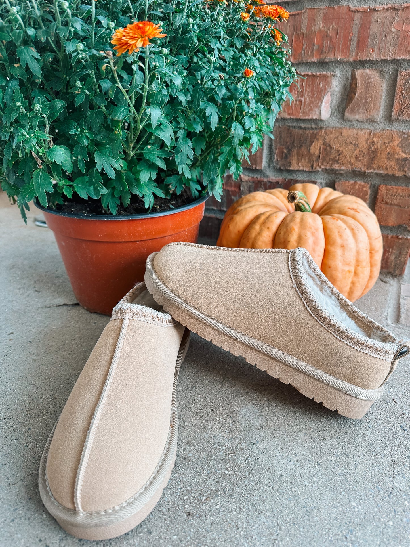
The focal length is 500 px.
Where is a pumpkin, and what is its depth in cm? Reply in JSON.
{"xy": [310, 230], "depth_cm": 69.4}
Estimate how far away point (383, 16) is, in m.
0.75
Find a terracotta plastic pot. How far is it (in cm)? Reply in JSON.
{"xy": [116, 249], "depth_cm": 67.6}
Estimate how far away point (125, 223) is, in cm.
65.3
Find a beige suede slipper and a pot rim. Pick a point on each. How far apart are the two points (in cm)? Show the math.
Beige suede slipper: at (117, 425), depth ≈ 47.2 cm
Pot rim: at (121, 217), depth ≈ 64.6 cm
Difference in the image plane ≈ 21.9 cm
Depth difference = 64.6 − 47.2 = 17.4 cm
Distance = √(difference in the image plane² + depth difference²) = √(21.9² + 17.4²) = 28.0 cm
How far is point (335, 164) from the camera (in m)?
0.85
